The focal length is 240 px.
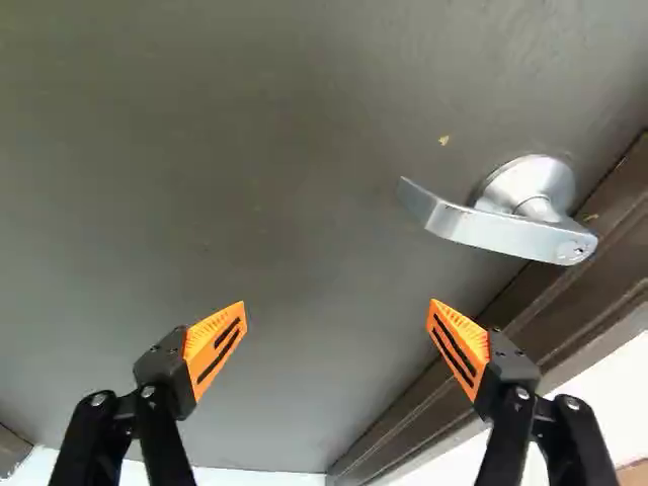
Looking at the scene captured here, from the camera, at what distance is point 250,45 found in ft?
0.499

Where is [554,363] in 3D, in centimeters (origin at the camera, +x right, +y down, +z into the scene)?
(21.4, 10.8, 23.2)

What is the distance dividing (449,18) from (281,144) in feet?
0.435

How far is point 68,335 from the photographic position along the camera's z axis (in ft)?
1.041

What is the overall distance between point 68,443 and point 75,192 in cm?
21.5

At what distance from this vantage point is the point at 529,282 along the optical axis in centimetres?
26.1

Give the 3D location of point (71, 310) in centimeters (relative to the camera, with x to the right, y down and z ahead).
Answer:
(-32.1, 7.1, 29.0)

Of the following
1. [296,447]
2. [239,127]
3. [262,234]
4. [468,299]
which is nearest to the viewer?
[239,127]

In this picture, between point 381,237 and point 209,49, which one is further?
point 381,237

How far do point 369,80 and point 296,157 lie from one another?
0.074 m

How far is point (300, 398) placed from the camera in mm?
440

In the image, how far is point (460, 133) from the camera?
7.32 inches

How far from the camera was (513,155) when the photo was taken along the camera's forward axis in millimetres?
196

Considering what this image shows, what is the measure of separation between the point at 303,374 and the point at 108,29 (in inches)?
16.75

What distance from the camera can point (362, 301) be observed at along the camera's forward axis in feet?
0.965

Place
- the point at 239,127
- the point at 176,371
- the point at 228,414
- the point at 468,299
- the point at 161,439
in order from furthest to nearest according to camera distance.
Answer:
the point at 228,414 → the point at 468,299 → the point at 239,127 → the point at 176,371 → the point at 161,439

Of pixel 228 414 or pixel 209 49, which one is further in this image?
pixel 228 414

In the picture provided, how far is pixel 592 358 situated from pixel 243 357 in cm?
40.1

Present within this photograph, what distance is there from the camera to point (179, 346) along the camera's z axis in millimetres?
117

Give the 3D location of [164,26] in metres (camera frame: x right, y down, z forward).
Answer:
(-0.105, -0.140, 0.146)

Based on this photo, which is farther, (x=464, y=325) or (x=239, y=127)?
(x=239, y=127)

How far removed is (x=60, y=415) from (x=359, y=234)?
708 millimetres

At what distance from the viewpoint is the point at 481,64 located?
6.32 inches
